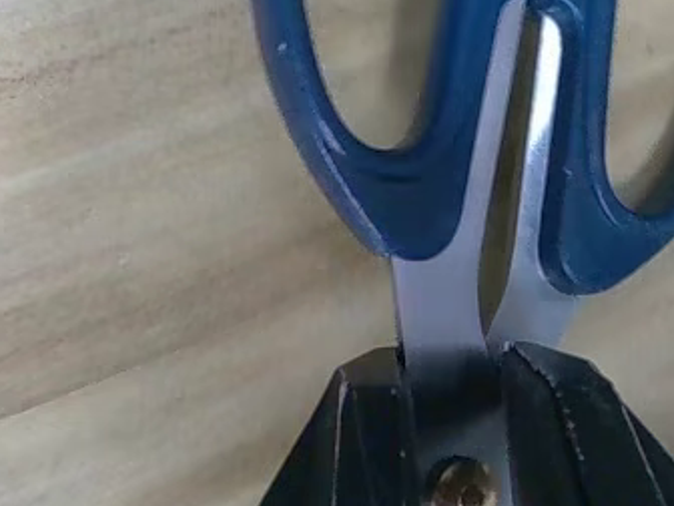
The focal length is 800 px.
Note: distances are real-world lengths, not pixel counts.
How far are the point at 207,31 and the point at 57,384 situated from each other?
2.11 inches

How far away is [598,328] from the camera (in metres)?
0.118

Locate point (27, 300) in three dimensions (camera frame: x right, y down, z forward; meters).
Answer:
(-0.043, 0.007, 0.111)

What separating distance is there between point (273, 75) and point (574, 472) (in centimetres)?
5.7

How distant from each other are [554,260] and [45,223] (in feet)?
0.227

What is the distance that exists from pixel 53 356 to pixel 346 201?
0.155 feet

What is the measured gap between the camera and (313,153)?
97 mm

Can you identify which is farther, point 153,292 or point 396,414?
point 153,292

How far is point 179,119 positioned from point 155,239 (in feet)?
0.057

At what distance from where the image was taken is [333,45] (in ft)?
0.380

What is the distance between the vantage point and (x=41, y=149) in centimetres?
11.2

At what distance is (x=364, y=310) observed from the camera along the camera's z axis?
0.115 meters

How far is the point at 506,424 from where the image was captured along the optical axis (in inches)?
3.74

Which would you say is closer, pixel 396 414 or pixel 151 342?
pixel 396 414

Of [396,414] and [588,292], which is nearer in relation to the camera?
[396,414]

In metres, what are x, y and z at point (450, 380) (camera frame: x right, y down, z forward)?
(0.015, 0.017, 0.101)

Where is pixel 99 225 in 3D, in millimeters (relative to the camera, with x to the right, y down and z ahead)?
(-33, -4, 112)

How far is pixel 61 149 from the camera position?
112mm

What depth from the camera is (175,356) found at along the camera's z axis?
112 mm

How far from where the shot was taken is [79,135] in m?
0.112
